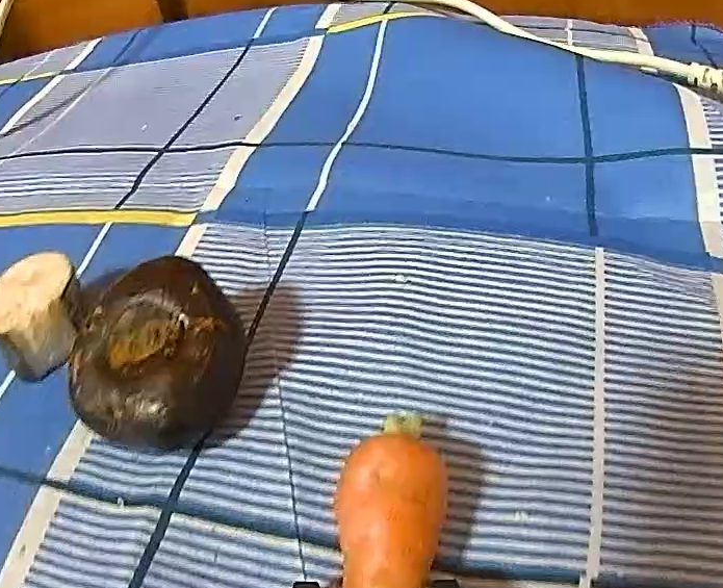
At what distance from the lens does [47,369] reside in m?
0.173

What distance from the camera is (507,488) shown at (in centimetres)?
13.3

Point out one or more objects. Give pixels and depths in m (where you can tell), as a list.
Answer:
- carrot (393, 528): 0.111 m
- dark water chestnut (156, 366)

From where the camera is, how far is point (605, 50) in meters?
0.299

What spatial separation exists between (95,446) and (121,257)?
0.080 m

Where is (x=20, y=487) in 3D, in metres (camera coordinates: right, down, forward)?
(-0.091, 0.047, 0.147)

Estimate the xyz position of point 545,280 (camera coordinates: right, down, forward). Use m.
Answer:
(0.053, -0.005, 0.181)

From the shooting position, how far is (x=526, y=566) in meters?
0.119

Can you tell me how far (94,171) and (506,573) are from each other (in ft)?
0.766

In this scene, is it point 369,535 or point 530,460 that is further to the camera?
point 530,460

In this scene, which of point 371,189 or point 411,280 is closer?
point 411,280

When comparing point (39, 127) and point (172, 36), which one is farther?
point (172, 36)

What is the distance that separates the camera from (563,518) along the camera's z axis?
0.126 meters

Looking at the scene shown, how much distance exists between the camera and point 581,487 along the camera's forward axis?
0.131 m

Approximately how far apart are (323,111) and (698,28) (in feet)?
0.807

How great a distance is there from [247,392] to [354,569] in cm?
6.5

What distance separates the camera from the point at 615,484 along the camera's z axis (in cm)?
13.0

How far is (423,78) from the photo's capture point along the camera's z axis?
0.886 ft
